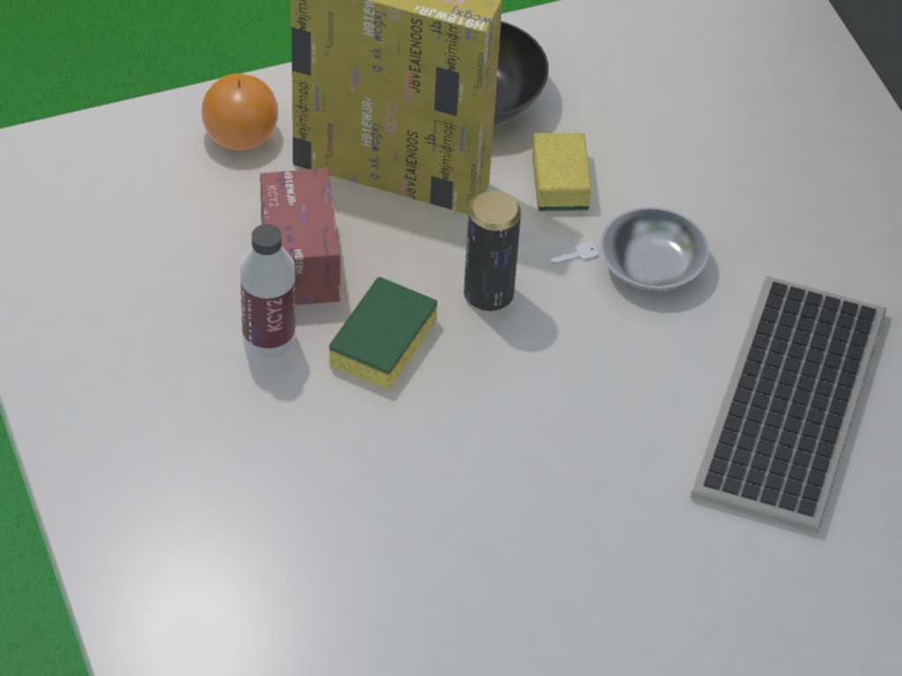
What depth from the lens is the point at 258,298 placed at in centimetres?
270.5

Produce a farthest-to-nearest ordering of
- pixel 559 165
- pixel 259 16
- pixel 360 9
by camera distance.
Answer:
pixel 259 16 → pixel 559 165 → pixel 360 9

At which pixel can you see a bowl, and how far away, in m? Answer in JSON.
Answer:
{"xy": [654, 248], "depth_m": 2.885}

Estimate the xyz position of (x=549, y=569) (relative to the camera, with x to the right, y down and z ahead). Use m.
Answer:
(0.094, 0.222, 2.618)

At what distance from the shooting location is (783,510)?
2.656 m

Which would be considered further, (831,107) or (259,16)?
(259,16)

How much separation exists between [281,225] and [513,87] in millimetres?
377

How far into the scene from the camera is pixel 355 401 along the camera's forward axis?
274.1cm

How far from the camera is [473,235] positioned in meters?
2.745

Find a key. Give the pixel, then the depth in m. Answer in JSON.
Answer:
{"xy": [580, 253], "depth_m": 2.877}

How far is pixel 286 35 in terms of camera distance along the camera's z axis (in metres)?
4.439

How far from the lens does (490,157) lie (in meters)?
2.904

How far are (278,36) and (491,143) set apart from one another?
1.603m

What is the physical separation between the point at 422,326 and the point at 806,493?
1.393 feet

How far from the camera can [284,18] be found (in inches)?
175.75

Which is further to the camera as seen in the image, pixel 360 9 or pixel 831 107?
pixel 831 107

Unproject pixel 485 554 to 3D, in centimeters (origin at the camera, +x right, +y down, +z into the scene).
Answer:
(3.4, 20.9, 262.6)

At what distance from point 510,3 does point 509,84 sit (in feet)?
4.924

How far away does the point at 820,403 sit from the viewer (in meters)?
2.740
